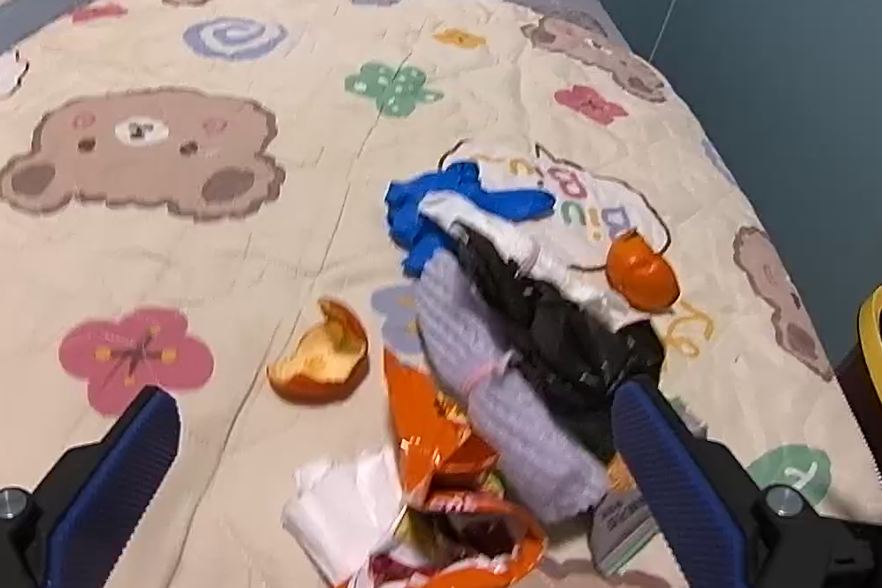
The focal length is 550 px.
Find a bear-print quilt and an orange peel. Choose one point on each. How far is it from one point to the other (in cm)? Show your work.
Bear-print quilt: pixel (42, 272), depth ~ 28.4 cm
Orange peel: pixel (325, 360), depth ~ 27.6 cm
Difference across the image ~ 18.6 cm
Depth difference = 28.4 - 27.6 = 0.8 cm
Total distance = sqrt(difference across the image**2 + depth difference**2) = sqrt(18.6**2 + 0.8**2) = 18.6 cm
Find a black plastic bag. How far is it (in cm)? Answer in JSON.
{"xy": [555, 325], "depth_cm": 23.0}
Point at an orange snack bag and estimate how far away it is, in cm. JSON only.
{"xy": [440, 555], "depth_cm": 16.6}
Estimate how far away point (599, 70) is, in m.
0.649
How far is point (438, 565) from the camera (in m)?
0.161
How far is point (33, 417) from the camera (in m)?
0.210
